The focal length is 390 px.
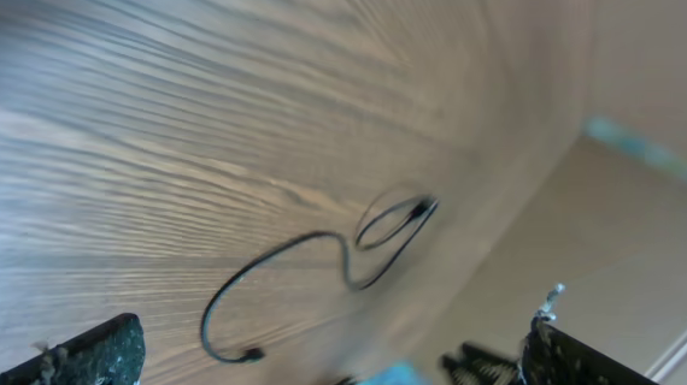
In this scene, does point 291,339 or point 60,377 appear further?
point 291,339

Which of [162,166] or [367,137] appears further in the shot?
[367,137]

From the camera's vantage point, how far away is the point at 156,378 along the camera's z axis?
31.7cm

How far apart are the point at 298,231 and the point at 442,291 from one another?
690 mm

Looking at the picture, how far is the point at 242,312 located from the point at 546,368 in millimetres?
308

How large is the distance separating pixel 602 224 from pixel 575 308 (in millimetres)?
220

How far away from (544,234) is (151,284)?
3.335ft

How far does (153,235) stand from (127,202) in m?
0.03

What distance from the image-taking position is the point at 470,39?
1.169 ft

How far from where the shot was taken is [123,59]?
0.17m

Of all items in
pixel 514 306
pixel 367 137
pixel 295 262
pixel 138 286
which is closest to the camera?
pixel 138 286

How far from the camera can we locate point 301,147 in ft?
0.92

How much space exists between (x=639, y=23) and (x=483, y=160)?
0.27 metres

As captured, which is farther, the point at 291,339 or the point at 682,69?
the point at 682,69

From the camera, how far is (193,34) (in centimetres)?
18.0

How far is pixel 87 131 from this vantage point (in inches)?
6.75

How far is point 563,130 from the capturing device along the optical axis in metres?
0.83

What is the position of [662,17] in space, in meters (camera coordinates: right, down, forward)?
(0.402, -0.222, 0.499)

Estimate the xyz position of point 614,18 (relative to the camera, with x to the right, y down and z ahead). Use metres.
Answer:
(0.380, -0.245, 0.555)

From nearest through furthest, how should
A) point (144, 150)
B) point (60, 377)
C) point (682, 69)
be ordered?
point (60, 377) < point (144, 150) < point (682, 69)

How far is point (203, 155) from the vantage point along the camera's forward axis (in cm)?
22.3

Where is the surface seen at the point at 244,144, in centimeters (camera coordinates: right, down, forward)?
(-6.1, -2.9, 24.0)

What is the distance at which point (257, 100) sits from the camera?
22.8cm
